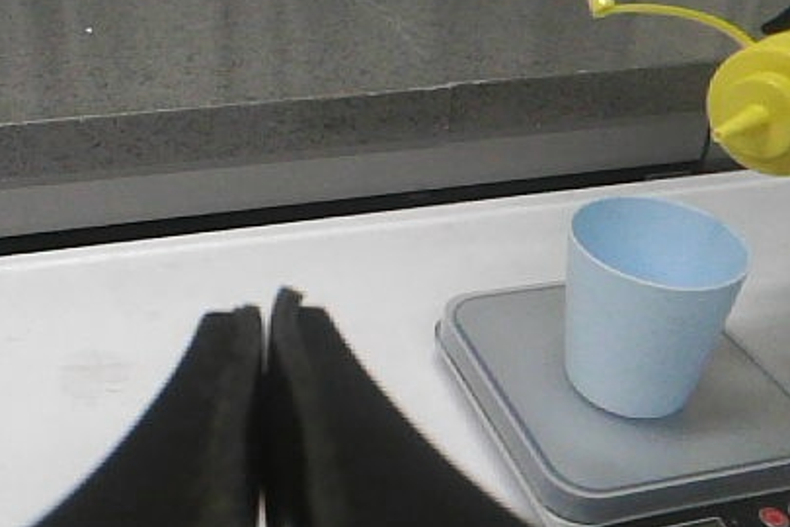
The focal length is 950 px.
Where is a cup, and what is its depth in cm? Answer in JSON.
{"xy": [658, 266], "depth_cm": 45.3}
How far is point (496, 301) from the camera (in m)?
0.525
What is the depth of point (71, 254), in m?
0.631
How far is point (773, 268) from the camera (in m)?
0.620
